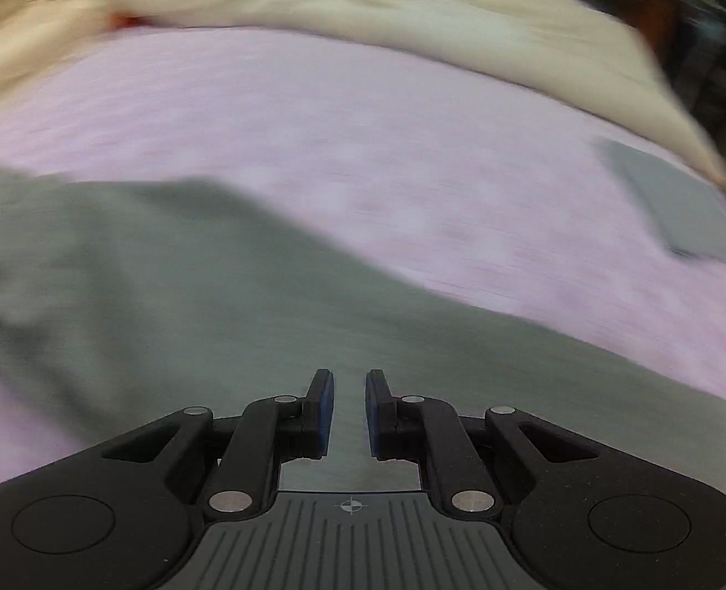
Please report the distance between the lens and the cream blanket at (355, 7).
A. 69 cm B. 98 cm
A. 69 cm
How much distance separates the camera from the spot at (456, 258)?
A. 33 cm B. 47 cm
A. 33 cm
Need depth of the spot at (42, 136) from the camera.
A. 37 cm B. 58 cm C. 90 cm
A. 37 cm
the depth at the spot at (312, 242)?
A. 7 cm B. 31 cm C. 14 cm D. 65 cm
B. 31 cm
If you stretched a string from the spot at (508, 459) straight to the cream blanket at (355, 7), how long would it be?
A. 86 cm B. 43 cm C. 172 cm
A. 86 cm
